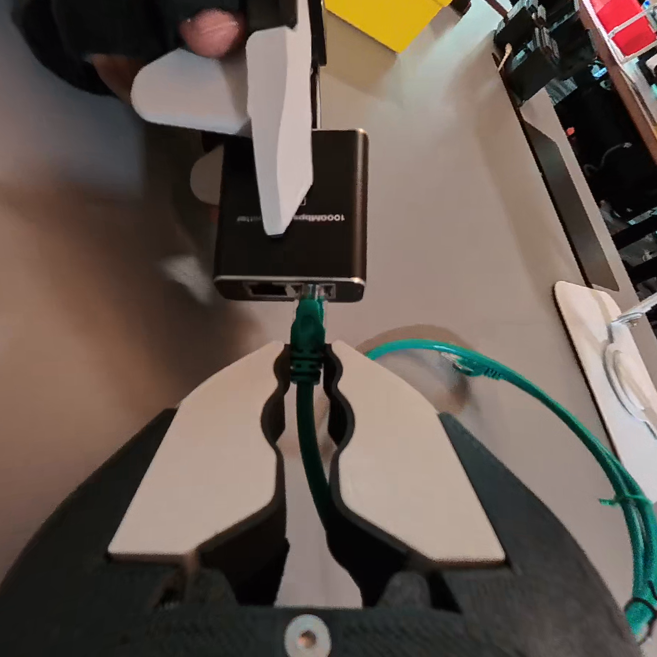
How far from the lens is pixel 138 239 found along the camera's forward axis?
17.4 cm

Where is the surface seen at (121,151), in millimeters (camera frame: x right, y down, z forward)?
(-98, -80, 188)

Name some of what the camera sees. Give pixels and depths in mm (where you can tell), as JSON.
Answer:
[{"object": "switch", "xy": [292, 249], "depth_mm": 136}, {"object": "ethernet cord", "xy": [593, 447]}, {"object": "white flat stand", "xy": [602, 356], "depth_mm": 427}]

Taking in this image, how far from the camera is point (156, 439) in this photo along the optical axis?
8.2 cm

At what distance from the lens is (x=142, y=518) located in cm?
6.5

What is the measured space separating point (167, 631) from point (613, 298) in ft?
2.044

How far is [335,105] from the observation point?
1.040ft

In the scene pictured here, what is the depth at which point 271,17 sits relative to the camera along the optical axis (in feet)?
0.409

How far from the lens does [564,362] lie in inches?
14.84

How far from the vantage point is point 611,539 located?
0.993 ft

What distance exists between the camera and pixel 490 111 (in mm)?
526

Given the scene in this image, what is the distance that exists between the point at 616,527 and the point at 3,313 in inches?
16.61

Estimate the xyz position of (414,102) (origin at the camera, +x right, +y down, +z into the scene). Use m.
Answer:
(0.078, -0.210, 0.405)

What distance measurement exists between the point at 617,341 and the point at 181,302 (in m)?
0.474

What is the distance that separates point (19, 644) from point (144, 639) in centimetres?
1.8
